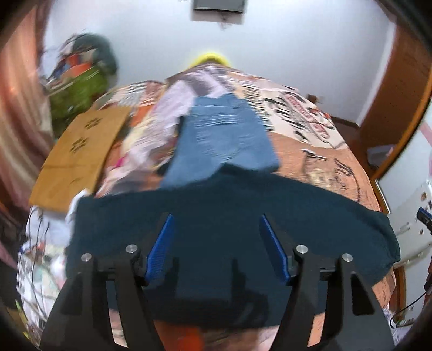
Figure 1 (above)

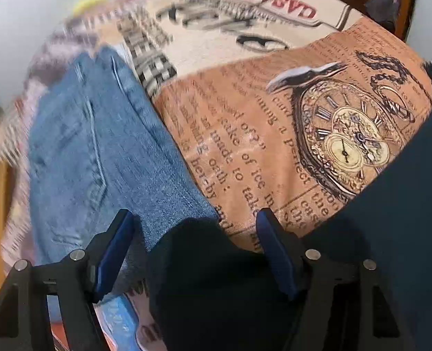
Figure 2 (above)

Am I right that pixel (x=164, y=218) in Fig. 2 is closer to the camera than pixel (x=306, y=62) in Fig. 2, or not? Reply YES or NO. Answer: YES.
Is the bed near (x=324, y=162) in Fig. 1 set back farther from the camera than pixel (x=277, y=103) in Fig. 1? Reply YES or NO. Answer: NO.
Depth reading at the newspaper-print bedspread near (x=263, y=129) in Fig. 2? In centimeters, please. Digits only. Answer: 14.2
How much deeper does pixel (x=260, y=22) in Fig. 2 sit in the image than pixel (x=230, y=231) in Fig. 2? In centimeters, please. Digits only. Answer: 12.0
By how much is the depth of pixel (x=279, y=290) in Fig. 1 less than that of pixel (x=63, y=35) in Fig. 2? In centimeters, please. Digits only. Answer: 14.7
